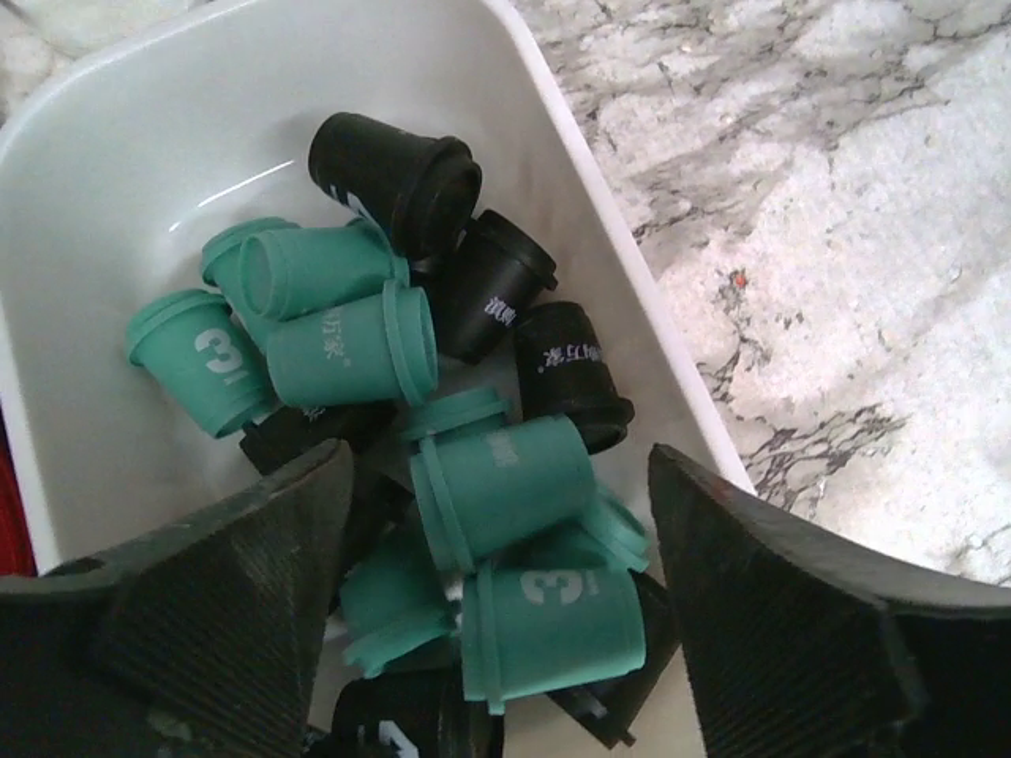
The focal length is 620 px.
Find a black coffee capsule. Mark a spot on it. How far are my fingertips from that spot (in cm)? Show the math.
Where the fingertips would meet: at (478, 455), depth ≈ 15.0 cm
Black coffee capsule: at (563, 371), depth ≈ 17.8 cm
Forward = object depth − fingertip depth = 17.8 − 15.0 = 2.8 cm
Right of the fingertips ≈ 2.3 cm
Down from the fingertips ≈ -2.1 cm
Total distance = √(forward² + right² + down²) = √(2.8² + 2.3² + (-2.1)²) = 4.2 cm
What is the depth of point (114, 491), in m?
0.171
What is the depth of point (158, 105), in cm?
18.9
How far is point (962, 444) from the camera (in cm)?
19.9
